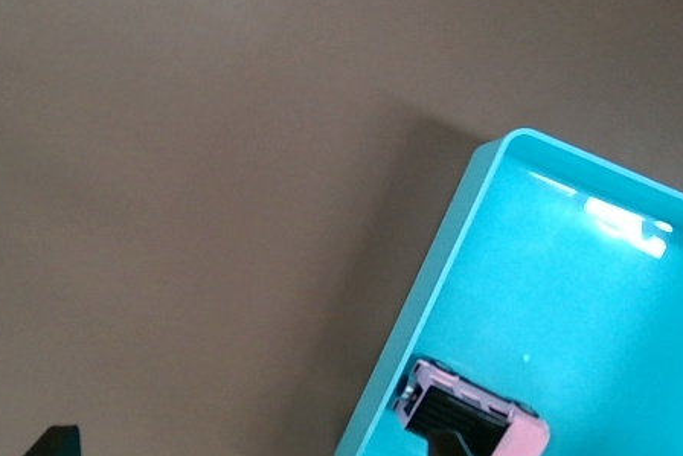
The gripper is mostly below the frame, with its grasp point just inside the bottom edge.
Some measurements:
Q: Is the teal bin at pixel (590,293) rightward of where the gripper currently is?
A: yes
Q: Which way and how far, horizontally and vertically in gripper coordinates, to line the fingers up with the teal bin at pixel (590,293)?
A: 25.3 centimetres to the right, then 3.0 centimetres down
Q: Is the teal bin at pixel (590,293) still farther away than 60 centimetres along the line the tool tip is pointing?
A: no
